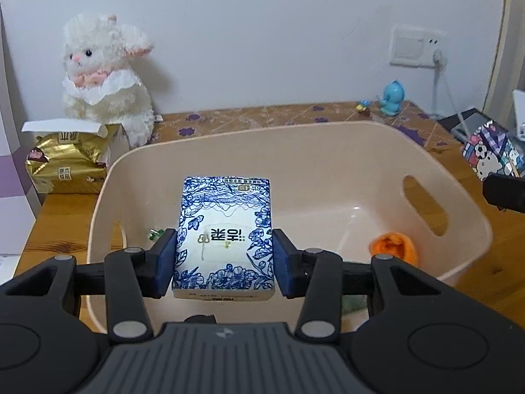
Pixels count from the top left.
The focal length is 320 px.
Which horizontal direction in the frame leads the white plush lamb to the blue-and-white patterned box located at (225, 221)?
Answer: right
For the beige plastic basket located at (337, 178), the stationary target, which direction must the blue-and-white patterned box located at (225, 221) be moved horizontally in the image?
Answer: right
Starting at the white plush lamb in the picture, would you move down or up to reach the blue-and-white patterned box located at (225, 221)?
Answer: down
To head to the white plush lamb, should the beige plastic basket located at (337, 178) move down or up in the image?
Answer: up
